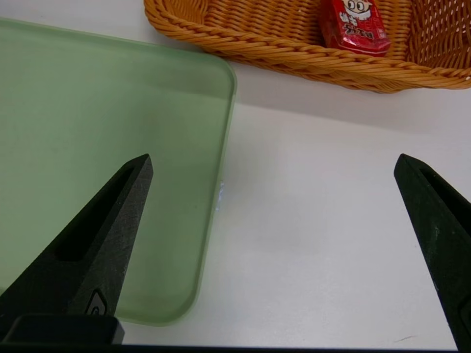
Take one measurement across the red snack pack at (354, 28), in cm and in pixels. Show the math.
Physical span ≈ 5.9 cm
Edge pixels: (320, 28), (384, 28)
Span in the image = 384 − 320 = 64 px
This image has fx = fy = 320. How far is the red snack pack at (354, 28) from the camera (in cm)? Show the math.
Distance = focal length × physical span / span in the image = 320 × 5.9 / 64 = 29.5 cm
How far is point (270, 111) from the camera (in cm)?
33.7
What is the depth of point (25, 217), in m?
0.30
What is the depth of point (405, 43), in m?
0.35
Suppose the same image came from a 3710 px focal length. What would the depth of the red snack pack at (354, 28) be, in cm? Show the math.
Distance = focal length × physical span / span in the image = 3710 × 5.9 / 64 = 342.0 cm
